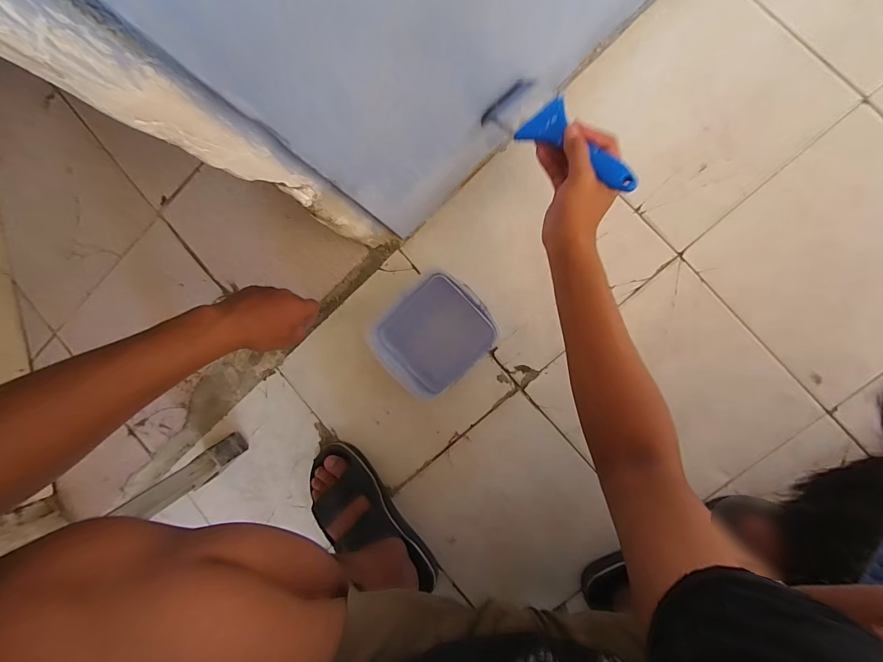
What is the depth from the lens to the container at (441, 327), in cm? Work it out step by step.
Edges: (391, 374), (478, 297)
Actual span parallel to the image plane ≈ 18.5 cm
Span in the image = √((478 − 391)² + (374 − 297)²) = 116 px
Focal length ≈ 380 px
Depth = focal length × actual span / span in the image = 380 × 18.5 / 116 = 60.6 cm
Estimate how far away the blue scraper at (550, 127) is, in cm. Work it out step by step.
Edges: (484, 109), (638, 184)
Actual span parallel to the image plane ≈ 19.6 cm
Span in the image = √((638 − 484)² + (184 − 109)²) = 171 px
Depth = focal length × actual span / span in the image = 380 × 19.6 / 171 = 43.6 cm
